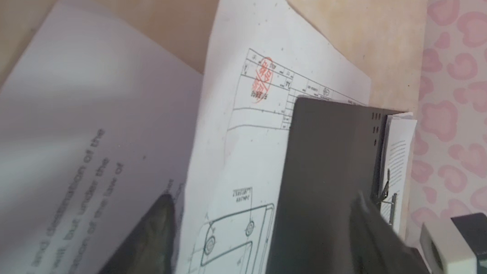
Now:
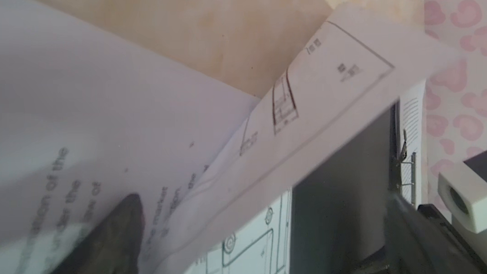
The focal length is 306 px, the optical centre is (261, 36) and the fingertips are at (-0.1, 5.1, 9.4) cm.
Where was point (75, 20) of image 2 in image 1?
[128, 26]
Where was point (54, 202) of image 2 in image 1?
[87, 173]
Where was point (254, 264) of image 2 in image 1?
[229, 270]
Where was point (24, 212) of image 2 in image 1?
[65, 176]
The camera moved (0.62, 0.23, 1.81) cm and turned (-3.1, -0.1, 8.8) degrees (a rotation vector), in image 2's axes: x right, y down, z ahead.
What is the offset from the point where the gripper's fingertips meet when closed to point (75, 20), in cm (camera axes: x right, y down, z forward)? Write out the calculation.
Same point in image 1: (128, 26)
Lens distortion: small
With the camera's turn undone = (128, 26) rotated by (3.1, 0.1, -8.8) degrees = (127, 30)
Shift in x = 127 - 75 = 52 px
Pixels from centre = 127 - 261 = -134 px
Depth = (focal length × move right - pixels from centre × move ahead) / shift = (306 × 0.62 - (-134) × 1.81) / 52 = (189.72 - (-242.54)) / 52 = 432.26 / 52 = 8.3 cm
Right of the camera = (x - centre x) × depth / focal length = (75 - 261) × 8.3 / 306 = -5.0 cm
Down from the camera = (y - centre y) × depth / focal length = (20 - 36) × 8.3 / 306 = -0.4 cm
Offset = (right, down, depth) - fingertips = (-5.0, -0.4, 8.3) - (-0.1, 5.1, 9.4) = (-4.9, -5.5, -1.1) cm
Is that point where the fingertips would close? no
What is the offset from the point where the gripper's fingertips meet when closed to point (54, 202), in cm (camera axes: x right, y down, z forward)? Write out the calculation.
Same point in image 1: (87, 173)
Lens distortion: small
With the camera's turn undone = (87, 173) rotated by (3.1, 0.1, -8.8) degrees = (113, 178)
Shift in x = 113 - 54 = 59 px
Pixels from centre = 113 - 261 = -148 px
Depth = (focal length × move right - pixels from centre × move ahead) / shift = (306 × 0.62 - (-148) × 1.81) / 59 = (189.72 - (-267.88)) / 59 = 457.6 / 59 = 7.8 cm
Right of the camera ≈ -5.2 cm
Down from the camera ≈ 3.9 cm
Offset = (right, down, depth) - fingertips = (-5.2, 3.9, 7.8) - (-0.1, 5.1, 9.4) = (-5.1, -1.2, -1.6) cm
Is that point where the fingertips would close? no
